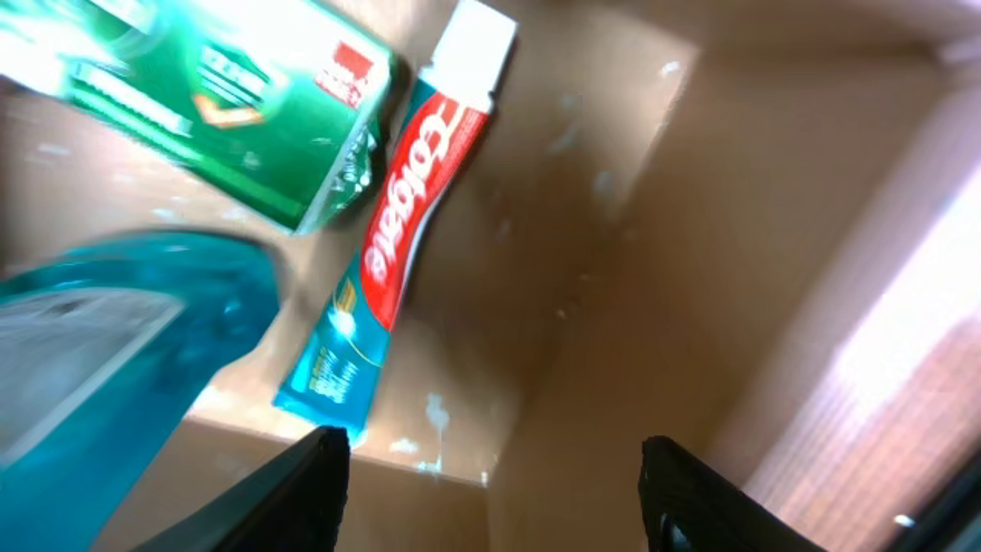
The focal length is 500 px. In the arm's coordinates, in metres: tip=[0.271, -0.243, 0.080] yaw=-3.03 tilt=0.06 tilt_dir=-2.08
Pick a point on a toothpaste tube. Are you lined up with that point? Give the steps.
Toothpaste tube: pixel (331, 382)
Going straight down, the gripper lands at: (482, 280)
Error right in the image ≈ -0.051 m
Error up in the image ≈ -0.032 m
Image right, in the arm's axes = (cos(yaw), sin(yaw)) = (cos(-3.03), sin(-3.03)) = (-0.994, -0.111)
Image up, in the arm's axes = (-sin(yaw), cos(yaw)) = (0.111, -0.994)
Move = error right * image right + error up * image up = -0.051 * (-0.994, -0.111) + (-0.032) * (0.111, -0.994) = (0.047, 0.037) m
Target = tip + move = (0.271, -0.243) + (0.047, 0.037) = (0.318, -0.206) m
Length of the move = sqrt(0.047^2 + 0.037^2) = 0.060 m
Lined up (within 0.02 m)? 0.060 >= 0.02, so no
